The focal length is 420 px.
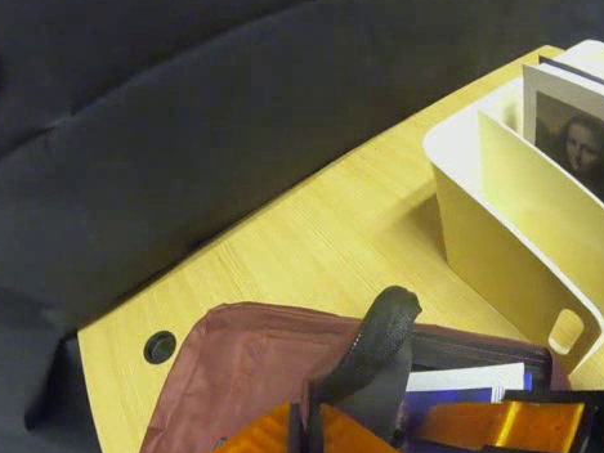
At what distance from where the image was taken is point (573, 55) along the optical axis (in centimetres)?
42.0

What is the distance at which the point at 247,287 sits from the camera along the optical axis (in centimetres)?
59.0

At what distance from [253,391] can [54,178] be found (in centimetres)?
35.2

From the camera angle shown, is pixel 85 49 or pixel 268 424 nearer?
pixel 268 424

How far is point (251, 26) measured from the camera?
0.413m

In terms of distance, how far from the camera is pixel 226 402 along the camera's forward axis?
367 millimetres

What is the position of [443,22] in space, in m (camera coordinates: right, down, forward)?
(0.214, -0.353, 0.528)

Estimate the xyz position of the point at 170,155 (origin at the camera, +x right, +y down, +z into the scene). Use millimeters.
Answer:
(-163, -103, 488)

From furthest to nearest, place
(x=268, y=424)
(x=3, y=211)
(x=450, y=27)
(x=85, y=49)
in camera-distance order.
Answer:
1. (x=450, y=27)
2. (x=3, y=211)
3. (x=85, y=49)
4. (x=268, y=424)

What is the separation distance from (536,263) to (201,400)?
1.137 feet

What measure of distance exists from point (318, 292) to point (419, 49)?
1.434ft

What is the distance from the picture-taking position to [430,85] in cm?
65.7

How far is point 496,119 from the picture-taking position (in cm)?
38.8

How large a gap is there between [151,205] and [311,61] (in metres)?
0.302

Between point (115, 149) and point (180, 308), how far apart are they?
297 millimetres

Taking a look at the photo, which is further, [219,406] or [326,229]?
[326,229]

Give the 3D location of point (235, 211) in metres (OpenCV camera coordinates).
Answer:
(-0.104, -0.027, 0.633)

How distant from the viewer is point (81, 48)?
0.331 metres

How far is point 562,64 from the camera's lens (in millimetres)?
333

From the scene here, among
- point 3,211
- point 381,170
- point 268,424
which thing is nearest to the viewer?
point 268,424

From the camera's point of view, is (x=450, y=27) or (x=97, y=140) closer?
(x=97, y=140)

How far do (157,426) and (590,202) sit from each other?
0.494 m

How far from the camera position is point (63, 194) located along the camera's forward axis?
0.440 m
